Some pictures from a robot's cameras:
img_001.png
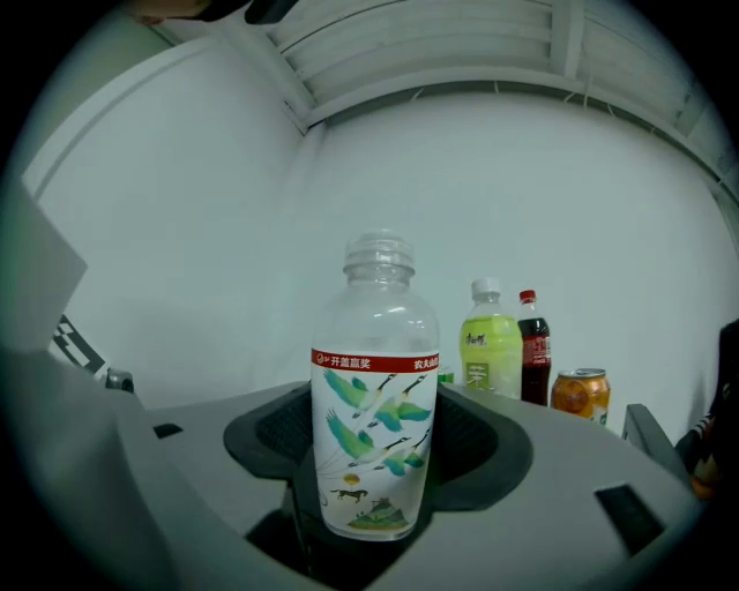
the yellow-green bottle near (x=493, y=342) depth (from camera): 136 mm
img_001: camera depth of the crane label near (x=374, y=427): 72 mm
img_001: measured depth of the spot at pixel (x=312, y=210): 795 mm
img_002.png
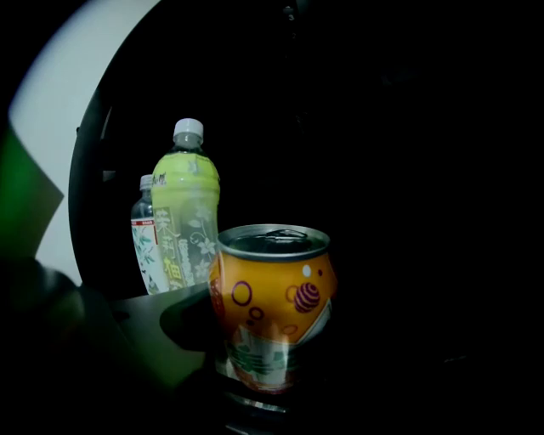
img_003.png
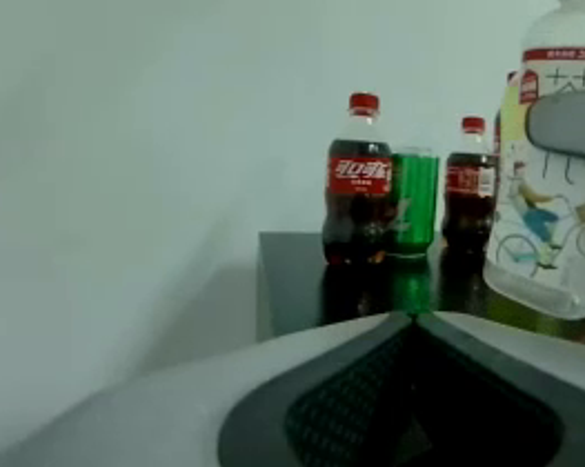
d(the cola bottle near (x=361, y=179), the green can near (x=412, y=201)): 74 mm
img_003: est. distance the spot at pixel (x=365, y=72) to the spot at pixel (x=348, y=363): 510 mm
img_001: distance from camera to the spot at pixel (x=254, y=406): 61 mm
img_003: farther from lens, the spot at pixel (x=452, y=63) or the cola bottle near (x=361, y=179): the spot at pixel (x=452, y=63)
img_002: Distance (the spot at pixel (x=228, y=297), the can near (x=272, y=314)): 31 mm
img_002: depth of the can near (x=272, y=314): 72 mm
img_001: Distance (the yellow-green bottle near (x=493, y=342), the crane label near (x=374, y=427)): 127 mm
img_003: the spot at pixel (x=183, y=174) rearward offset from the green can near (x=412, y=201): 155 mm
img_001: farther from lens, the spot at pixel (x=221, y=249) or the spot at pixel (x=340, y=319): the spot at pixel (x=221, y=249)
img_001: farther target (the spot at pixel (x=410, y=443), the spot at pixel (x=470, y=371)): the spot at pixel (x=470, y=371)
